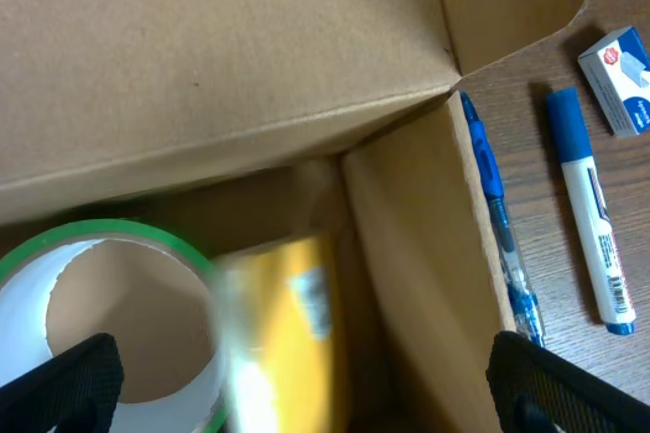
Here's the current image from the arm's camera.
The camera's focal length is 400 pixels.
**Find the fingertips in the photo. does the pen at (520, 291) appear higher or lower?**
higher

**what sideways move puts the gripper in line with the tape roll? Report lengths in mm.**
left 102

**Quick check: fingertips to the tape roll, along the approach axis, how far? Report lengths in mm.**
37

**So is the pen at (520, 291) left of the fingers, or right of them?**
right

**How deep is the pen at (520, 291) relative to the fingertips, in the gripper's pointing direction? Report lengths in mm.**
102

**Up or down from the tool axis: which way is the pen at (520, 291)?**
down

